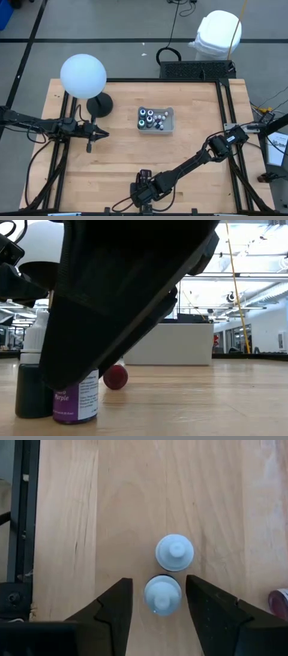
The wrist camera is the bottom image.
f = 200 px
<question>Need depth of the spot at (29,605) from the camera.
[A] 6.1 cm
[B] 12.4 cm</question>
<answer>B</answer>
<question>Let me know the depth of the purple bottle @ (163,595).
[A] 29.4 cm
[B] 15.2 cm
[C] 7.8 cm
[D] 57.1 cm</question>
<answer>C</answer>
<question>depth from camera for the spot at (184,574)
[A] 23.8 cm
[B] 97.0 cm
[C] 48.0 cm
[D] 11.8 cm</question>
<answer>D</answer>
<question>how far is it the spot at (204,620) to the purple bottle @ (163,595)
[A] 0.6 cm
[B] 2.3 cm
[C] 1.2 cm</question>
<answer>B</answer>
